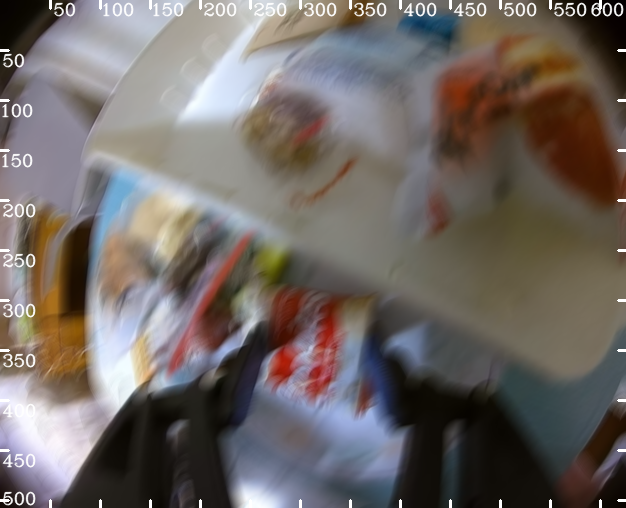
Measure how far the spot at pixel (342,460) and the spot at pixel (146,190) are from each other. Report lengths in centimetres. 25.2
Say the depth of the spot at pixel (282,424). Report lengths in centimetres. 14.3
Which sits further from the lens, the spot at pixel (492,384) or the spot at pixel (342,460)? spot at pixel (342,460)
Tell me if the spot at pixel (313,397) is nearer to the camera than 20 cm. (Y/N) Y
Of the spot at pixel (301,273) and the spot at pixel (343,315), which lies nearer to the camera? spot at pixel (343,315)
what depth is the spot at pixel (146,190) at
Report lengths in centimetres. 15.0
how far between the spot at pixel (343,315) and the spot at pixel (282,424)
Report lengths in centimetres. 10.5
